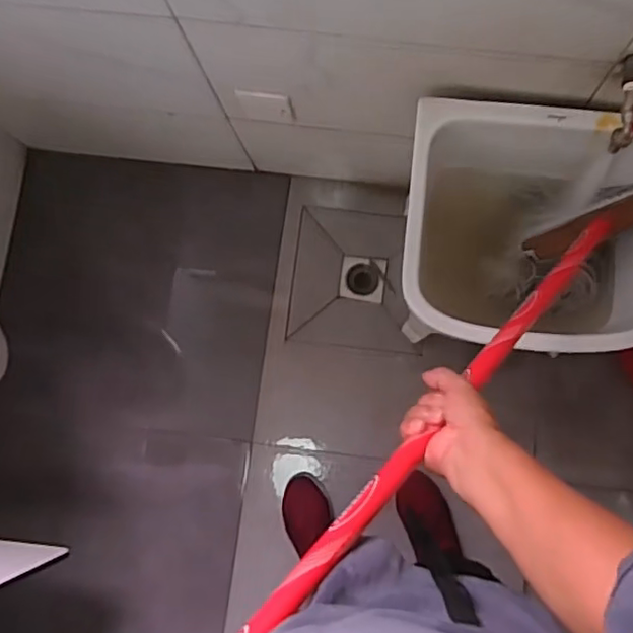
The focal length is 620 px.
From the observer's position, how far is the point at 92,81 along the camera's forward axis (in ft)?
3.76

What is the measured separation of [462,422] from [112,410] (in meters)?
0.94

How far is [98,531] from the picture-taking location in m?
1.27

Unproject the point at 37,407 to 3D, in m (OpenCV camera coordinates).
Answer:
(-0.558, 0.183, 1.322)

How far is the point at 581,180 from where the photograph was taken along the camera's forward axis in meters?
0.86

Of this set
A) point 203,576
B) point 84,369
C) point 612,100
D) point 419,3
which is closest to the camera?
point 419,3

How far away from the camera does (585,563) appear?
415 mm

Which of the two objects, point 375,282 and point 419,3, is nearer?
point 419,3

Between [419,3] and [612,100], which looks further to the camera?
[612,100]

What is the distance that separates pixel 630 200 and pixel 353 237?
24.57 inches

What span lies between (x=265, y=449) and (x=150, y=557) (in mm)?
294

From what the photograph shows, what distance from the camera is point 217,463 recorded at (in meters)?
1.29

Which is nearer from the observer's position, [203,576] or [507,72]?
[507,72]

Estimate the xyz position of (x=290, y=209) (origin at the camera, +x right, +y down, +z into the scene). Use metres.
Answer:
(-0.050, -0.229, 1.337)

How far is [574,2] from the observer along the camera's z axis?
26.49 inches

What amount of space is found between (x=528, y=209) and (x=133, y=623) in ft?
3.41

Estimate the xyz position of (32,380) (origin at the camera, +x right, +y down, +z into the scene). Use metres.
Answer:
(-0.571, 0.131, 1.333)

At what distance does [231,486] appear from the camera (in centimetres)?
127.7

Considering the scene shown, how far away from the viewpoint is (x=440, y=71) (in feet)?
2.81

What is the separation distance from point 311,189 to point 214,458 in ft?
1.95

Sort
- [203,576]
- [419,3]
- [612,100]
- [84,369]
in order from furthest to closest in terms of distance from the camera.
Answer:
[84,369] > [203,576] > [612,100] > [419,3]

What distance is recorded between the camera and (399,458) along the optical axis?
0.58 m

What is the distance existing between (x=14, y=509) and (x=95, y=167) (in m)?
0.70
